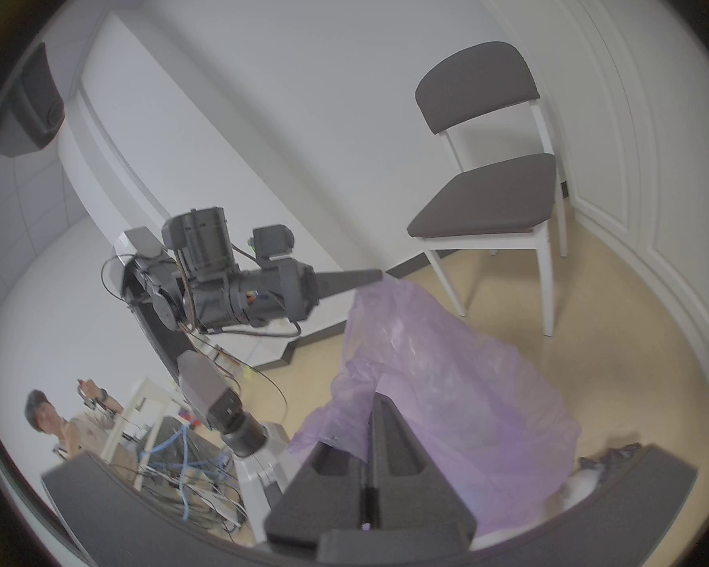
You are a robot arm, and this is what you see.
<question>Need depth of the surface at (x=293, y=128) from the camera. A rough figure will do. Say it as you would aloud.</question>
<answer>Eighty-two centimetres.</answer>
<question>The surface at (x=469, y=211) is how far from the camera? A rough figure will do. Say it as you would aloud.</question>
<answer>Forty-three centimetres.</answer>
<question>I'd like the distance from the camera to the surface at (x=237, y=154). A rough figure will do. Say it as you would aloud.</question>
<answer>Sixty-seven centimetres.</answer>
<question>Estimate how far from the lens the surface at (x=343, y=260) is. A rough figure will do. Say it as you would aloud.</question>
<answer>Ninety-seven centimetres.</answer>
